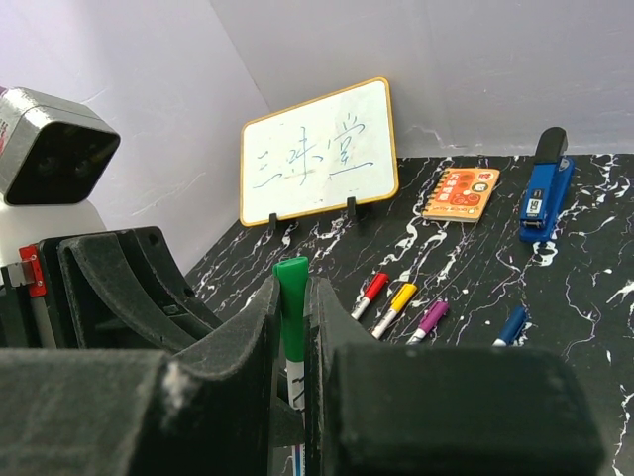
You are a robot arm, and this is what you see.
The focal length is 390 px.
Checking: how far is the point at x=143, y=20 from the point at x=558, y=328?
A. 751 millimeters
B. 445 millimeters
A

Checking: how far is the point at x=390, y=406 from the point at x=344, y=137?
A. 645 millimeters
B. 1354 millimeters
A

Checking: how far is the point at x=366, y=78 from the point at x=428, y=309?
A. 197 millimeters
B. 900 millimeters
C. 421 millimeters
C

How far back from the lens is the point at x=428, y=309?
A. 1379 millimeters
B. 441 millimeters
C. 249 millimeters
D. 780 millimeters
B

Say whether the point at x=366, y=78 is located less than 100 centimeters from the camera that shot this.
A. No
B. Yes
B

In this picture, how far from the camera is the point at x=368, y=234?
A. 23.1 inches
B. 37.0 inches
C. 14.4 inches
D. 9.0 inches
A

